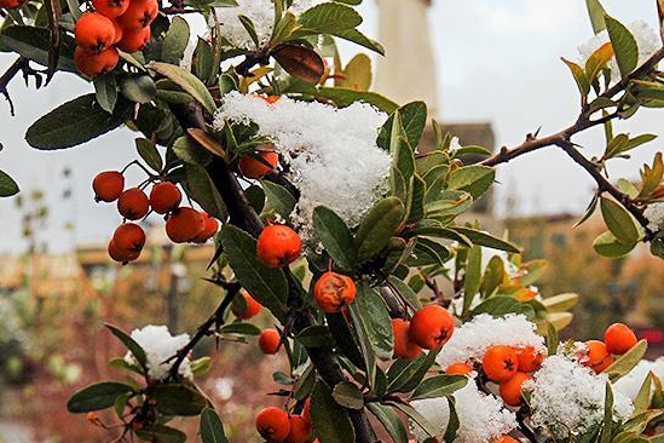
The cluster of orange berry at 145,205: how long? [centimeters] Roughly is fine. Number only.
3
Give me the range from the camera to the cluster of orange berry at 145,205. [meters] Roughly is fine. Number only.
0.30
